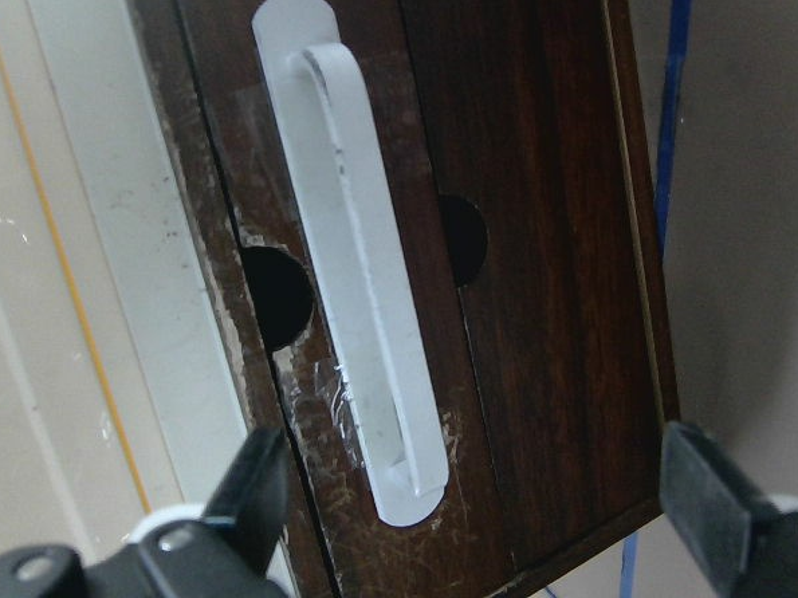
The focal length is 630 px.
axial distance tip to the handle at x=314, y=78:
2.0 inches.
lateral gap from the gripper to the handle:
Left by 1.9 inches.
vertical gripper jog to the handle in wrist frame:
Up by 3.5 inches.
